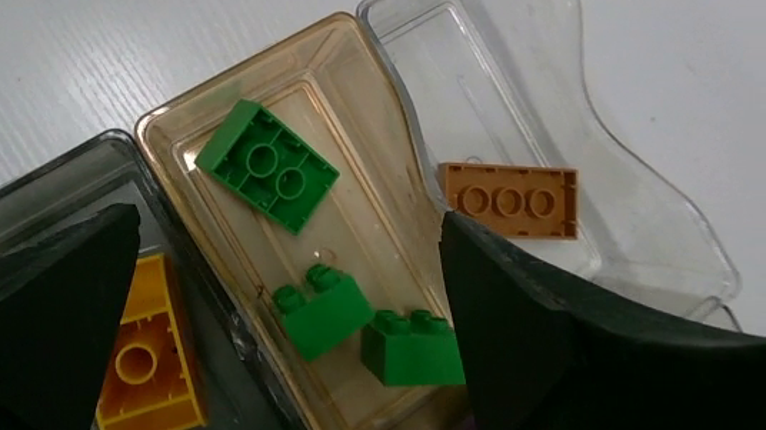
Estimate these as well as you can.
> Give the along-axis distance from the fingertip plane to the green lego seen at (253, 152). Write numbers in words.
Six centimetres
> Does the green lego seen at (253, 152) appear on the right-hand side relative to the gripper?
No
